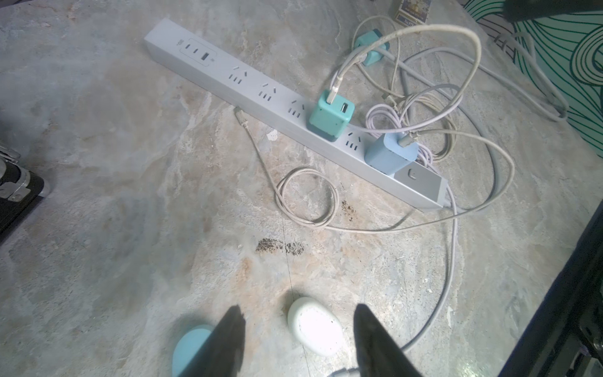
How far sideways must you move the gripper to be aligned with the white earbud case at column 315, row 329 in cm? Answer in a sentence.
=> The lateral offset of the white earbud case at column 315, row 329 from the gripper fingertips is 1.7 cm right.
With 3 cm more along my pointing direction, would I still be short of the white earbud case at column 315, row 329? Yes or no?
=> Yes.
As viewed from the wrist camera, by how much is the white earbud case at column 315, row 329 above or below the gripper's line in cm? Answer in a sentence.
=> From the hand camera's perspective, the white earbud case at column 315, row 329 is offset from the gripper centerline by 11.9 cm down.
